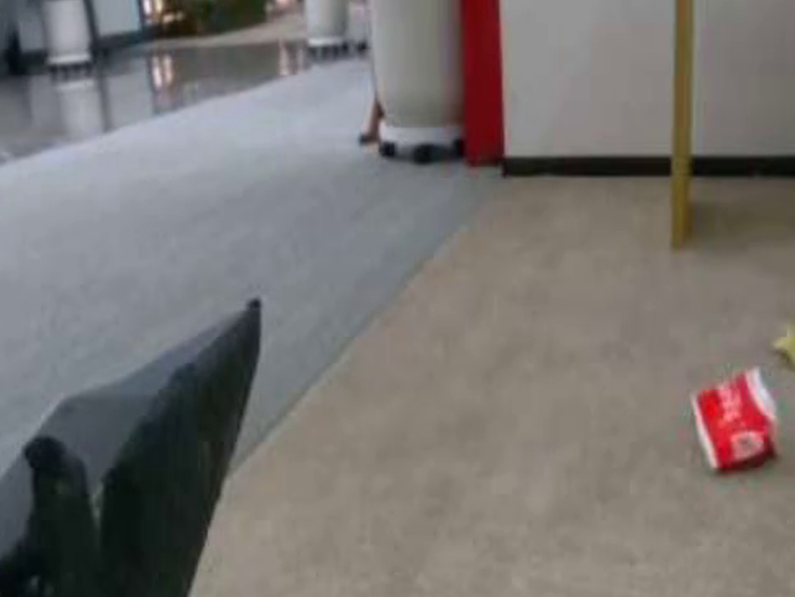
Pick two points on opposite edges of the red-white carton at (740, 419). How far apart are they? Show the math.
Physical span ~ 10.3 cm
Opposite edges: (698, 432), (776, 410)
Apparent span = sqrt((776 - 698)**2 + (432 - 410)**2) = 81 px
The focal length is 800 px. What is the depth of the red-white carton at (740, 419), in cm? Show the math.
Distance from the camera = focal length * physical span / apparent span = 800 * 10.3 / 81 = 101.7 cm
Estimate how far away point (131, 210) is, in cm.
242.3
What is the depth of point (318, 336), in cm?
148.3
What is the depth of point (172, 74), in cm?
546.4
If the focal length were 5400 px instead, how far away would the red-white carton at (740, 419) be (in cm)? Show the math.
Distance from the camera = focal length * physical span / apparent span = 5400 * 10.3 / 81 = 686.7 cm
